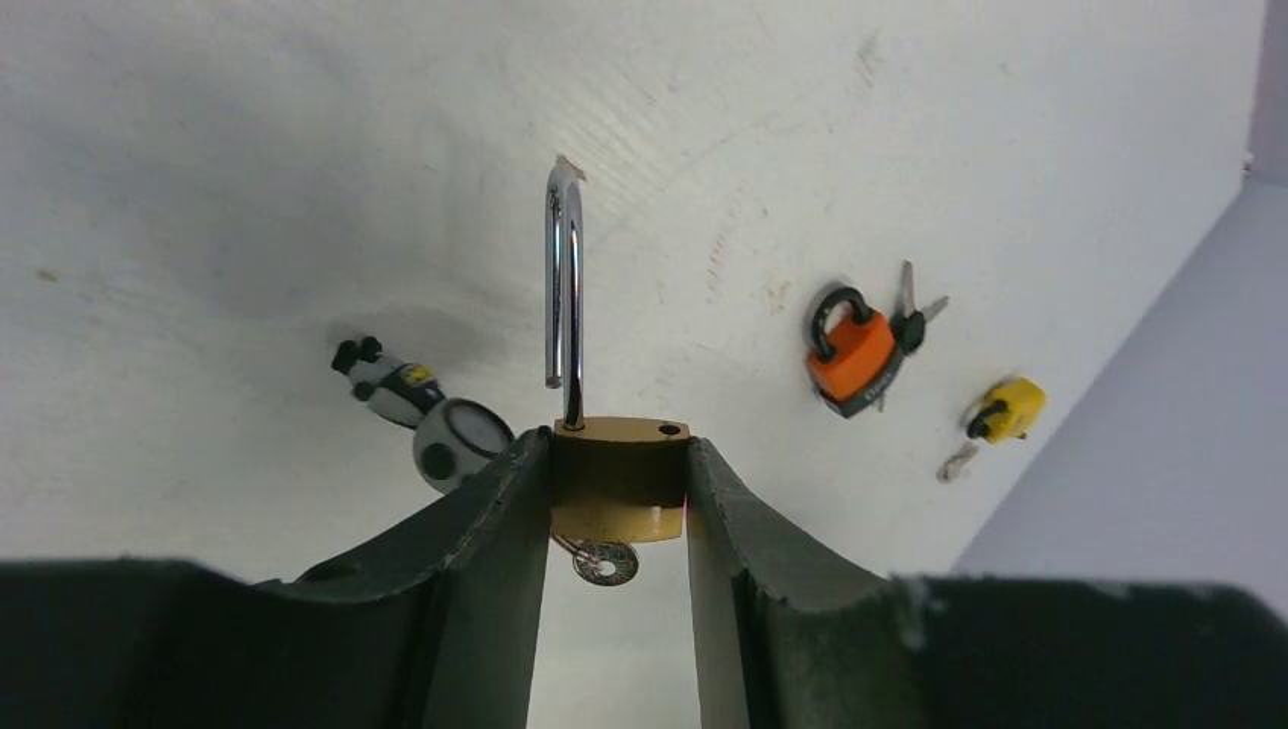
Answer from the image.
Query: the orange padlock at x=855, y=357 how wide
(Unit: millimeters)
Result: The orange padlock at x=855, y=357: about 45 millimeters.
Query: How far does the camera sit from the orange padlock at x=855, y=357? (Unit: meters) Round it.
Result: Roughly 0.31 meters from the viewpoint.
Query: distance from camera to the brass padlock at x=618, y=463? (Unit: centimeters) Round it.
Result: The camera is 14 centimeters from the brass padlock at x=618, y=463.
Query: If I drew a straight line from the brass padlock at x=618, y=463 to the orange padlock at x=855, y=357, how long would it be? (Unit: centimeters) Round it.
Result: About 21 centimeters, straight-line.
